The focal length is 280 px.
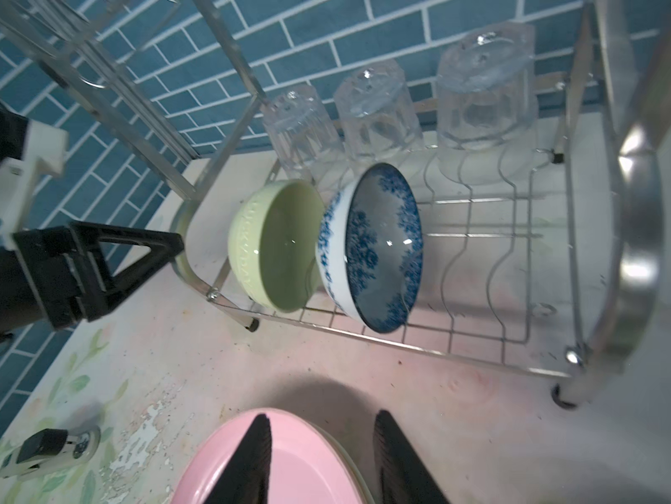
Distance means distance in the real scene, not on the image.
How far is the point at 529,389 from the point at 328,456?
162mm

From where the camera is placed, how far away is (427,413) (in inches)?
9.46

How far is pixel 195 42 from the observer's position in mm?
480

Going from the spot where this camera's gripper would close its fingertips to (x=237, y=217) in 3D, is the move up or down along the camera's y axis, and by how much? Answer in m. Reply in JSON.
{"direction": "up", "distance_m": 0.080}

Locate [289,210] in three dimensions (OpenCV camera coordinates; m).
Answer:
(-0.043, -0.036, 0.266)

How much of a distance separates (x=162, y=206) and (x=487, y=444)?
0.712 meters

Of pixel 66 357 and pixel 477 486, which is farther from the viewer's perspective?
pixel 66 357

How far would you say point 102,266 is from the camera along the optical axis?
0.187 meters

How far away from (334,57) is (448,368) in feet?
1.348

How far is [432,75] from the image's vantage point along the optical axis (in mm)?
397

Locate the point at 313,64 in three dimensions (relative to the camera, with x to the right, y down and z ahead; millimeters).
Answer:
(-34, -266, 440)

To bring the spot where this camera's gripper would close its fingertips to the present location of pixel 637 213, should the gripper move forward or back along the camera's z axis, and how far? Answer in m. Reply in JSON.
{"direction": "forward", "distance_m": 0.030}

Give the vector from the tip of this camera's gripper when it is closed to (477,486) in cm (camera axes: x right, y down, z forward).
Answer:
(10.9, 10.5, 11.4)

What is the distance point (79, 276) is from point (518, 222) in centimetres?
37.4

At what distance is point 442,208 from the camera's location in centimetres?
34.0

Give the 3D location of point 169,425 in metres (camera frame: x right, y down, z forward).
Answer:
(-0.205, 0.199, 0.328)

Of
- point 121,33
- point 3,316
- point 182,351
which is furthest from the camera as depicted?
point 121,33

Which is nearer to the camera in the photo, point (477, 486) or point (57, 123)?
point (477, 486)

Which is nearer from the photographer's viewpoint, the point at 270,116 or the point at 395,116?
the point at 395,116

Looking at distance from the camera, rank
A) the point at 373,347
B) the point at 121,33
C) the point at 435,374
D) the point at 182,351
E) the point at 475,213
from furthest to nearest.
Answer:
1. the point at 121,33
2. the point at 182,351
3. the point at 475,213
4. the point at 373,347
5. the point at 435,374

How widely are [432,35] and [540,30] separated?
0.110 metres

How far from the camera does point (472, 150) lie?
0.852ft

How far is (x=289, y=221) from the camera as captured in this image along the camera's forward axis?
0.273 m

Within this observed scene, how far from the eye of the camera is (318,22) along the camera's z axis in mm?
390

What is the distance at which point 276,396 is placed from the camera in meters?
0.296

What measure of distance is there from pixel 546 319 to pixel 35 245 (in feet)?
1.229

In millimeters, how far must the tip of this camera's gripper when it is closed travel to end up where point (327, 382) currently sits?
205
